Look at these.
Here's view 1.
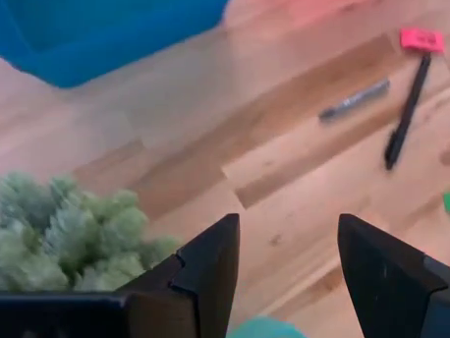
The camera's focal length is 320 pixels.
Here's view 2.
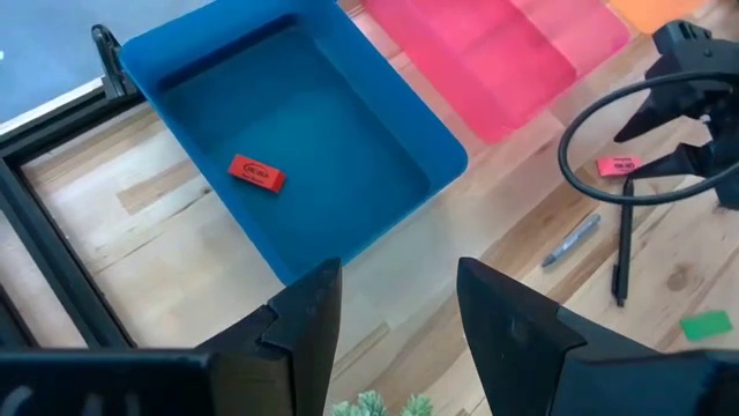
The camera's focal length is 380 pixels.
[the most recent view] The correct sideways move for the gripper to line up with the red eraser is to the left.
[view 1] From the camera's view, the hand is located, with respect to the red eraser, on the left.
